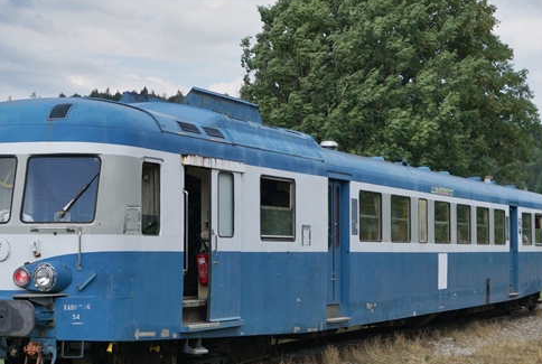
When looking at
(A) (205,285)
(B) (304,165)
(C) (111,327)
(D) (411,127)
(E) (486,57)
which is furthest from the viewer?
(E) (486,57)

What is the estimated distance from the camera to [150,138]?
1059 centimetres

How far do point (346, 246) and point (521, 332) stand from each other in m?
7.81

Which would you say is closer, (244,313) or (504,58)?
(244,313)

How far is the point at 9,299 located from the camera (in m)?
9.67

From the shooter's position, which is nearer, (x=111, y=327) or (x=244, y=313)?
(x=111, y=327)

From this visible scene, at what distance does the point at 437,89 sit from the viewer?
2733 centimetres

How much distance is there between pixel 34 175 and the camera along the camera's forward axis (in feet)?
33.6

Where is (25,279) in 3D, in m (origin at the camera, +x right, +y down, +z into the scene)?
(-2.56, 1.02, 9.92)

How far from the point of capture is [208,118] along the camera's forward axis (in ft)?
40.3

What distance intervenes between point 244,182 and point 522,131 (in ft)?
76.2

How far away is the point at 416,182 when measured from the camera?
17.7 meters

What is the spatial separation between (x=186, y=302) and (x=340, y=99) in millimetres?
16374

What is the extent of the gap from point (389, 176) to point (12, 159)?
7856 mm

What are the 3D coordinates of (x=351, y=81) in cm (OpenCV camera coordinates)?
(234, -294, 2688)

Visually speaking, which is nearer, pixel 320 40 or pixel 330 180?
pixel 330 180

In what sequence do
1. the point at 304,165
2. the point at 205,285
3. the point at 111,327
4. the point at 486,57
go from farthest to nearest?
the point at 486,57
the point at 304,165
the point at 205,285
the point at 111,327

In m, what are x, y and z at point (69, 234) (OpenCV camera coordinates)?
(-2.10, 0.55, 9.93)

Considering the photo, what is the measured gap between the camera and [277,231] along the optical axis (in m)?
12.8

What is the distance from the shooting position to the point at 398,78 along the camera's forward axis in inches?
1069

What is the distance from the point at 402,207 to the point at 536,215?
10.4 m

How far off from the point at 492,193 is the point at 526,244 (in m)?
3.53

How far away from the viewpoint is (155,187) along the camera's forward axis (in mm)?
10687
